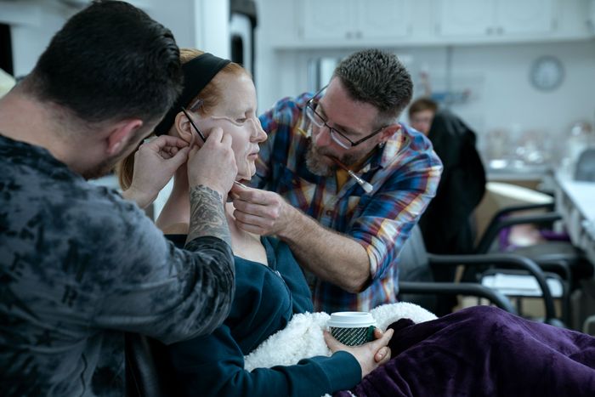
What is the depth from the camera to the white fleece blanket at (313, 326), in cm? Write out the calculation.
Opposite edges: (244, 362), (434, 314)
Actual size parallel to the image plane ≈ 38.4 cm
Size in the image = √((434 − 244)² + (362 − 314)²) = 196 px
Focal length ≈ 690 px
Distance = focal length × actual size ÷ size in the image = 690 × 38.4 ÷ 196 = 135.2 cm
